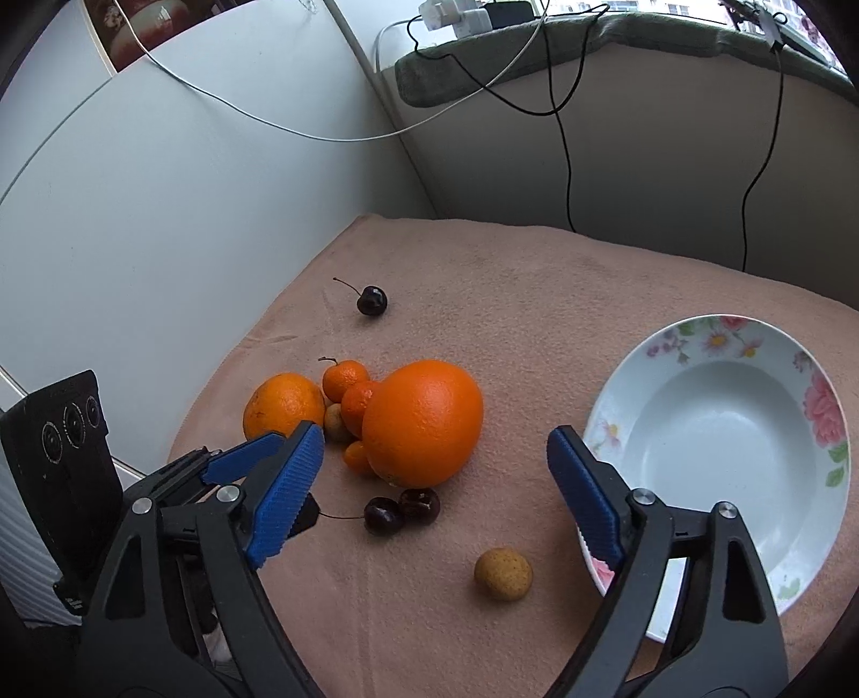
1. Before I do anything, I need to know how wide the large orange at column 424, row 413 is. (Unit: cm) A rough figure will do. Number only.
6
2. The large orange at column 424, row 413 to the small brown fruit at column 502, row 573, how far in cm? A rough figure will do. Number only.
9
